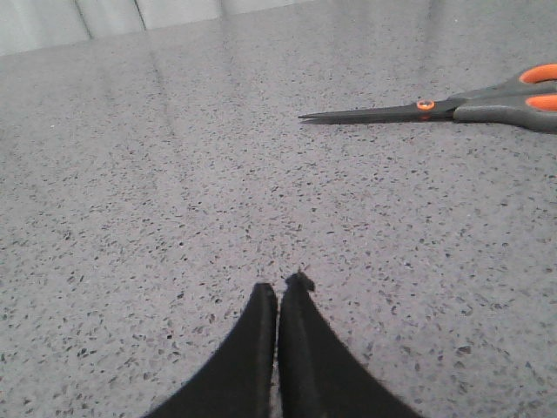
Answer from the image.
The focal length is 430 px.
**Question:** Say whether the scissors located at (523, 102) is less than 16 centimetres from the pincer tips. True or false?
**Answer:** false

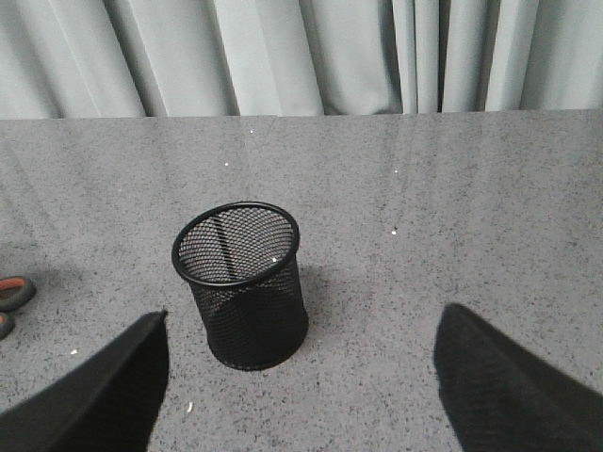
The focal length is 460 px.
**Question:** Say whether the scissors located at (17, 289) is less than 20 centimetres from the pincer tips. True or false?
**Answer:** false

